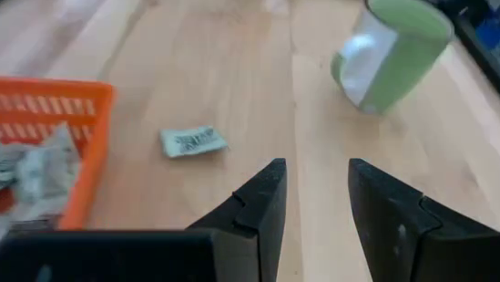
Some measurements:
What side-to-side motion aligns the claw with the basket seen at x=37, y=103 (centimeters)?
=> Left 18.1 centimeters.
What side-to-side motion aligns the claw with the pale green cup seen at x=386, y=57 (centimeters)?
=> Right 7.9 centimeters.
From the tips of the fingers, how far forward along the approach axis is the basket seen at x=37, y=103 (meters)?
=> 0.094 meters.
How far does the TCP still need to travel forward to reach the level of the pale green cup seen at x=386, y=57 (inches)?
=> 6.8 inches.
